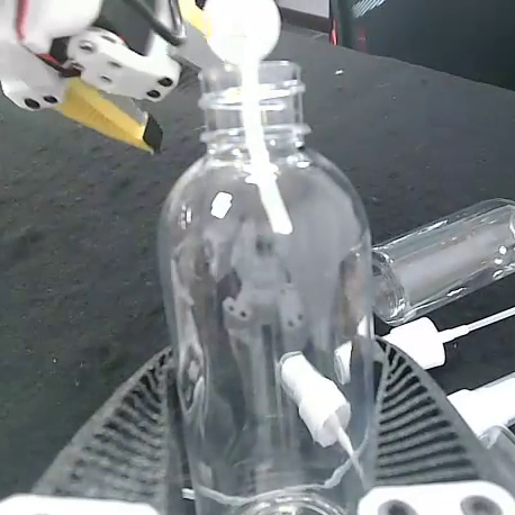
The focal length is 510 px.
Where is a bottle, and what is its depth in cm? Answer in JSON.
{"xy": [437, 263], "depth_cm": 24.8}
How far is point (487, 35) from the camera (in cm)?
70.2
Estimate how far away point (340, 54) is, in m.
0.50
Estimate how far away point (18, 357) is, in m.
0.26
